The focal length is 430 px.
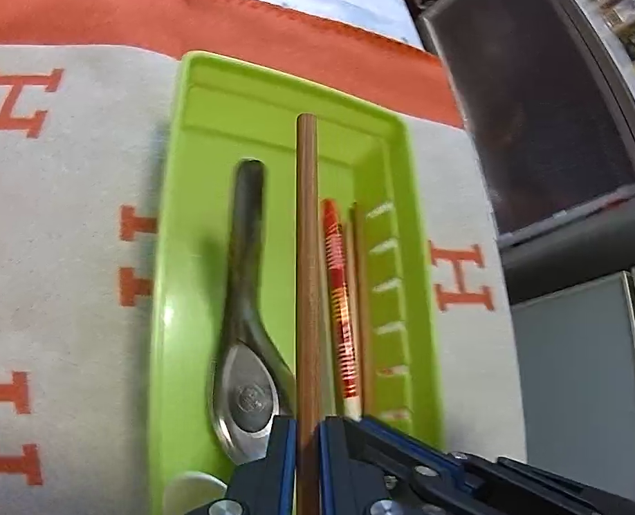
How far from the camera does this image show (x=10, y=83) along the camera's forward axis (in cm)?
15.7

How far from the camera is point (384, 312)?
0.639ft

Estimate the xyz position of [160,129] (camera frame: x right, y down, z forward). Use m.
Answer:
(-0.074, -0.063, 0.190)

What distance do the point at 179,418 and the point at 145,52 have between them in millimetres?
185

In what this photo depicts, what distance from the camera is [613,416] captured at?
434 mm

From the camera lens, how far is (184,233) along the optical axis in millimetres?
177

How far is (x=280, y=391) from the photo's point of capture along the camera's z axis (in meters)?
0.166

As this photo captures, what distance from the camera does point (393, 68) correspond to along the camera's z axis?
294mm

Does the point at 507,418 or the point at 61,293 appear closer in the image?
the point at 61,293

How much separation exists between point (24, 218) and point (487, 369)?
0.838 ft

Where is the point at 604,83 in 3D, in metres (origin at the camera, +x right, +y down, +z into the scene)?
(0.406, -0.263, 0.472)

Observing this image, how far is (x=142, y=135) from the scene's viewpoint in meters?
0.184

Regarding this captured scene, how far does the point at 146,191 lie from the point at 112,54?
0.086 metres

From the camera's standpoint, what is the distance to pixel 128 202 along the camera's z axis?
0.171m

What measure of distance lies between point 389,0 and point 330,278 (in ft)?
1.014

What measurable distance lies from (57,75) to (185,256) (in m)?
0.118

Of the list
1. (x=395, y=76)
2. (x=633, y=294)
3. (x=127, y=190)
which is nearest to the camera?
(x=127, y=190)

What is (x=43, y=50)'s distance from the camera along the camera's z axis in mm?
170

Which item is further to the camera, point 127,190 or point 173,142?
point 127,190

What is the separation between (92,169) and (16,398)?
10.1 centimetres

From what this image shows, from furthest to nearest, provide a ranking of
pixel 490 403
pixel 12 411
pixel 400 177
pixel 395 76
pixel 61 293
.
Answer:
pixel 395 76, pixel 490 403, pixel 400 177, pixel 61 293, pixel 12 411

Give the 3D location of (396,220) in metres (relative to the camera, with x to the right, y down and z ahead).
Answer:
(0.037, -0.018, 0.201)

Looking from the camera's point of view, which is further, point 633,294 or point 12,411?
point 633,294
